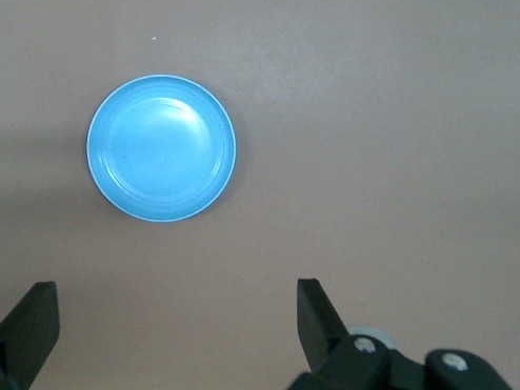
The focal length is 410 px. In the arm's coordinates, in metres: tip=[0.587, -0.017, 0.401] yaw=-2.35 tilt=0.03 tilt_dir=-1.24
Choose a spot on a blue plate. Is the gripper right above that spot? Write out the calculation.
Blue plate: pixel (161, 137)
Spot straight below the gripper: (189, 158)
Offset right in the image ≈ -0.039 m
Offset up in the image ≈ 0.029 m
Image right, in the arm's axes = (cos(yaw), sin(yaw)) = (cos(-2.35), sin(-2.35)) = (-0.703, -0.711)
Image up, in the arm's axes = (-sin(yaw), cos(yaw)) = (0.711, -0.703)
Move = offset right × image right + offset up × image up = -0.039 × (-0.703, -0.711) + 0.029 × (0.711, -0.703) = (0.048, 0.007) m
Goal = tip + move = (0.587, -0.017) + (0.048, 0.007) = (0.635, -0.010) m
Length of the move = √(0.048² + 0.007²) = 0.049 m
Lined up (within 0.02 m)? 0.049 ≥ 0.02, so no
